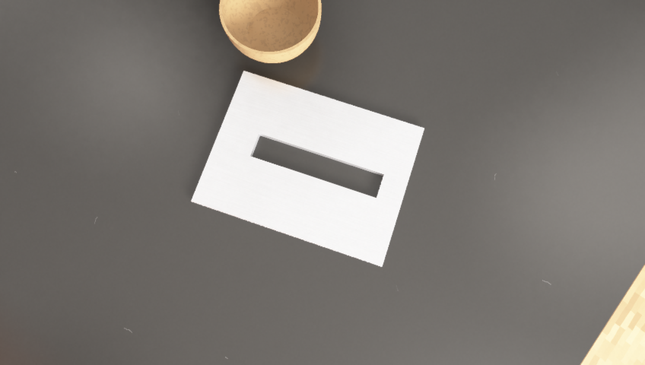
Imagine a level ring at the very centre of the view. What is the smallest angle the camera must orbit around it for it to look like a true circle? 11°
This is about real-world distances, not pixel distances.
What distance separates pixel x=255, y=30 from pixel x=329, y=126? 15 cm
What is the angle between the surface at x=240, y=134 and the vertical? 90°
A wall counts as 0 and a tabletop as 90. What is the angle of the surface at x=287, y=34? 90°
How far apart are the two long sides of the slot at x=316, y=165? 3 cm
